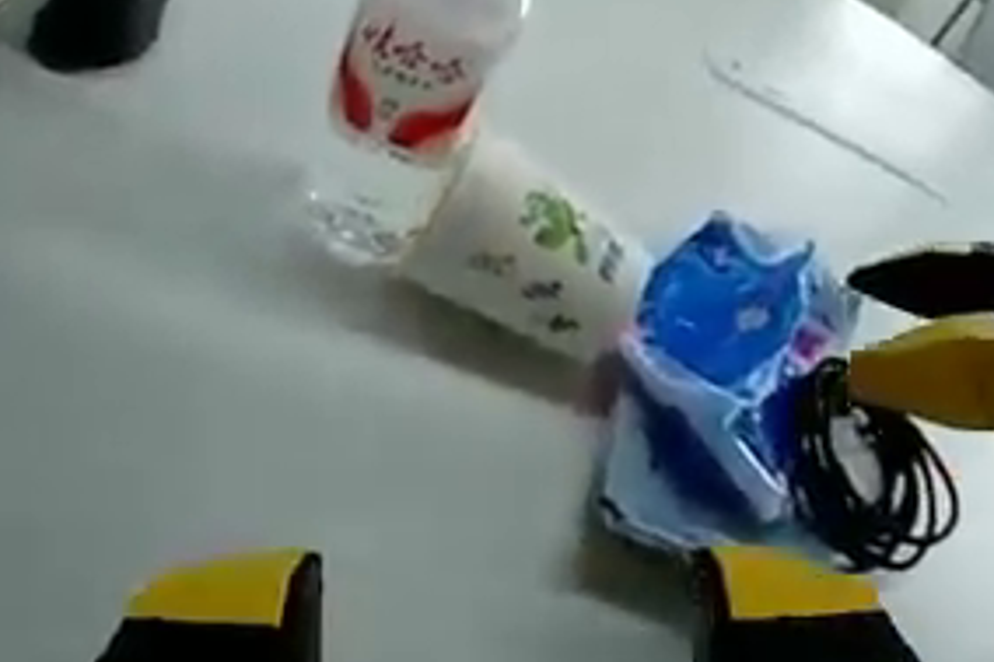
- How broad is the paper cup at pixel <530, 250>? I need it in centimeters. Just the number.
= 5.5
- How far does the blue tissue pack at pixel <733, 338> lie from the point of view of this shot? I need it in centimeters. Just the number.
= 30.8
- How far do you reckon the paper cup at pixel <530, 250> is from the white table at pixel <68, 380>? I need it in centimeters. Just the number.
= 16.1
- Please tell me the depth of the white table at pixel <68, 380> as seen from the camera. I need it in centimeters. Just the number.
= 20.1
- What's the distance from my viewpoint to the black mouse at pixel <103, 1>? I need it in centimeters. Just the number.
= 28.1
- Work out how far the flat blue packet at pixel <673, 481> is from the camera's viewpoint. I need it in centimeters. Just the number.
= 25.8
